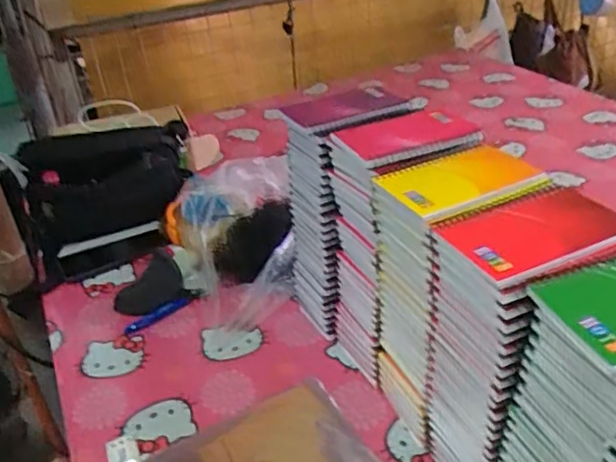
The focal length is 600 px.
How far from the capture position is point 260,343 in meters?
0.774

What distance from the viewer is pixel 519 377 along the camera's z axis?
1.424 feet

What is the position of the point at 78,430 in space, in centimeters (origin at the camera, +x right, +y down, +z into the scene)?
(-26.2, 22.7, 67.9)

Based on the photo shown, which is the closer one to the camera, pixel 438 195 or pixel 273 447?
pixel 438 195

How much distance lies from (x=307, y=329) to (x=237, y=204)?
27.3cm

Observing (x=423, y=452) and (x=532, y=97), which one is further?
(x=532, y=97)

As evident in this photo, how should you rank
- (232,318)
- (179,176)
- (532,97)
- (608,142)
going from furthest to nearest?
(532,97)
(608,142)
(179,176)
(232,318)

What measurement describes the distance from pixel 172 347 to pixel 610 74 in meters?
1.887

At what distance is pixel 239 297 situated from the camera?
833 millimetres

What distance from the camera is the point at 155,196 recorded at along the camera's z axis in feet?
3.290

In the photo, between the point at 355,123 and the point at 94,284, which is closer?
the point at 355,123

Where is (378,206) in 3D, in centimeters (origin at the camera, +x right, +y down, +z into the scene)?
(6.6, -2.3, 55.7)

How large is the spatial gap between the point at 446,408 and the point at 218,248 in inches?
18.00

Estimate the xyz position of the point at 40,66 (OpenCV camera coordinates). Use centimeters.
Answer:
(-61.7, -38.0, 137.7)

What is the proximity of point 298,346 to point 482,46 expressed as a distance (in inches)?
52.17

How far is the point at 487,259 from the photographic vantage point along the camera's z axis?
43.3cm

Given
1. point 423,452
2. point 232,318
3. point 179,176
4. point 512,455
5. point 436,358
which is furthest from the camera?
point 179,176

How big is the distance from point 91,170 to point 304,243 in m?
0.427

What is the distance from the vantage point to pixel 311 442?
2.099ft

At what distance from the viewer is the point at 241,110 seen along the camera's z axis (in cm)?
144.3

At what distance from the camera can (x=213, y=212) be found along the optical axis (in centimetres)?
94.2

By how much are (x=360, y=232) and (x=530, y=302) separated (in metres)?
0.246

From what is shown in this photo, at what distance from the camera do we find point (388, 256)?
566 mm
